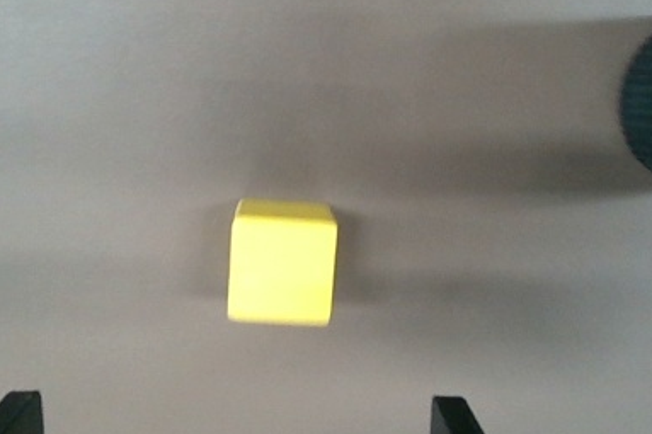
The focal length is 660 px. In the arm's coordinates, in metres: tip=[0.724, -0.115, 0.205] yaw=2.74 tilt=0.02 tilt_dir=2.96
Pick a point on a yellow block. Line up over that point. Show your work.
Yellow block: at (285, 239)
Where the gripper would land: (255, 265)
Offset right in the picture ≈ 0.014 m
Offset up in the picture ≈ 0.013 m
Picture right, in the arm's axes = (cos(yaw), sin(yaw)) = (cos(2.74), sin(2.74)) = (-0.920, 0.391)
Picture up, in the arm's axes = (-sin(yaw), cos(yaw)) = (-0.391, -0.920)
Move = offset right * picture right + offset up * picture up = 0.014 * (-0.920, 0.391) + 0.013 * (-0.391, -0.920) = (-0.018, -0.006) m
Goal = tip + move = (0.724, -0.115) + (-0.018, -0.006) = (0.706, -0.121) m
Length of the move = sqrt((-0.018)^2 + (-0.006)^2) = 0.019 m
Already lined up (within 0.02 m)? 0.019 < 0.02, so yes
